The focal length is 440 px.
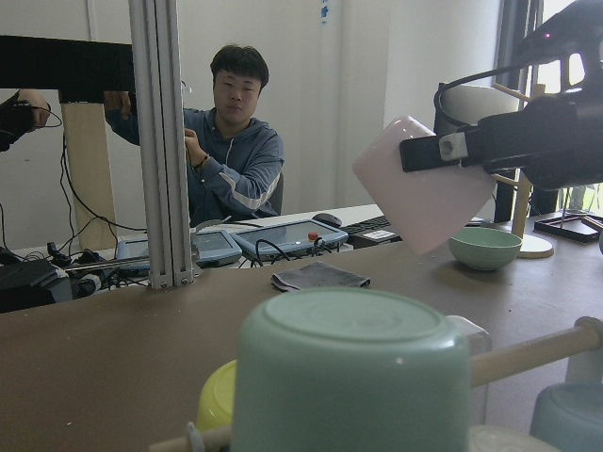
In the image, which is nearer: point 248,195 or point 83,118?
point 83,118

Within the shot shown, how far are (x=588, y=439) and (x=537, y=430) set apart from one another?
2.7 cm

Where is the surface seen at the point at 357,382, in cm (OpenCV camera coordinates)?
(1.3, 3.6, 10.2)

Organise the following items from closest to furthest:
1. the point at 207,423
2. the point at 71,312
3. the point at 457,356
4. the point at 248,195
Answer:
the point at 457,356 → the point at 207,423 → the point at 71,312 → the point at 248,195

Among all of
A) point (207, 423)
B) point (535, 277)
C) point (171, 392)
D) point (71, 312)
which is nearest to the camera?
point (207, 423)

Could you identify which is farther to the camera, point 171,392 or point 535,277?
point 535,277

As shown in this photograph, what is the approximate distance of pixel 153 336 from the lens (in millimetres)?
568

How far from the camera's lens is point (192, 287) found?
0.721m

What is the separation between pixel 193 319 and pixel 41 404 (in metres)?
0.214

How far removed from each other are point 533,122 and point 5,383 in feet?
1.813

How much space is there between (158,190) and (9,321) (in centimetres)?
27.0

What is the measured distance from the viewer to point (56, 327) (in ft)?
1.931

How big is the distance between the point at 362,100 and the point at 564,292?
6.498 feet

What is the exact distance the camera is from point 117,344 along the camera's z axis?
1.802 feet

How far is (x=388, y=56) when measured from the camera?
2.355 metres

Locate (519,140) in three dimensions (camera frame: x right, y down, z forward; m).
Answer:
(0.133, -0.054, 0.268)

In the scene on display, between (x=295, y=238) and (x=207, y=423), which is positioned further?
(x=295, y=238)

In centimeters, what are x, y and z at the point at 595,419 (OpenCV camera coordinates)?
(12.8, 8.3, 18.9)

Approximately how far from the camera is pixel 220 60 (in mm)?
1471

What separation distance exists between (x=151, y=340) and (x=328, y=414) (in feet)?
1.584

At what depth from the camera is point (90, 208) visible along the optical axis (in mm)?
1188

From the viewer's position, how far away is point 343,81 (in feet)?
8.491

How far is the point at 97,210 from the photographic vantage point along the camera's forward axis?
1.196 meters
